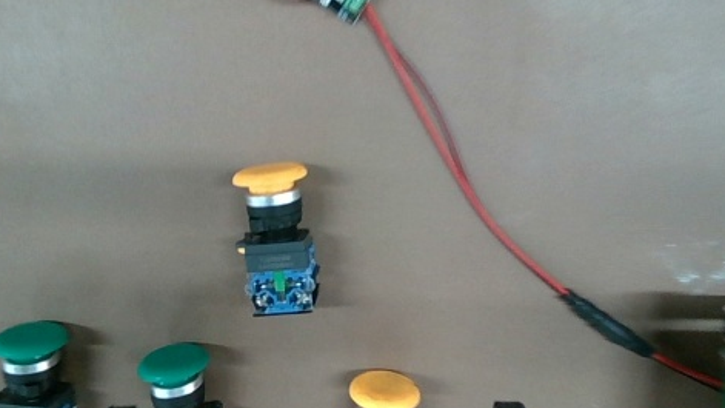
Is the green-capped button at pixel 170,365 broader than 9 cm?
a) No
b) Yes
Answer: a
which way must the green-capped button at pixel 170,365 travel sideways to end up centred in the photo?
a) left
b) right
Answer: b
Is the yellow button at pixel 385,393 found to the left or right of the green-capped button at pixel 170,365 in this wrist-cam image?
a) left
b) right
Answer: b
